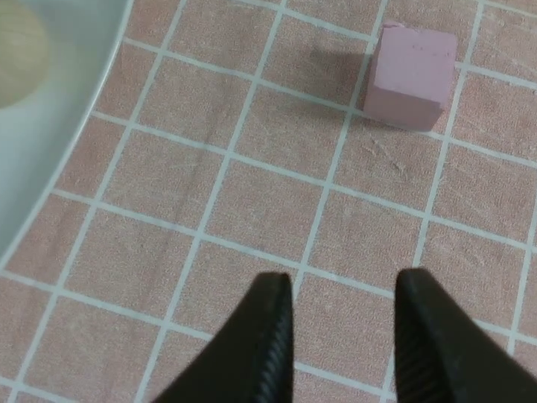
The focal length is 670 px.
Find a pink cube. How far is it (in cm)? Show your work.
Pixel: (413, 57)
Edge pixels: (402, 126), (420, 30)
Span in pixels = sqrt((420 - 402)^2 + (126 - 30)^2) = 98 px
Actual span: about 4.5 cm
Depth = focal length * actual span / span in pixels = 670 * 4.5 / 98 = 30.8 cm
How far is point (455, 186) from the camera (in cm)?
31.5
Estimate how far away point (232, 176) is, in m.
0.309
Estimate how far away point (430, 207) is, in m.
0.311
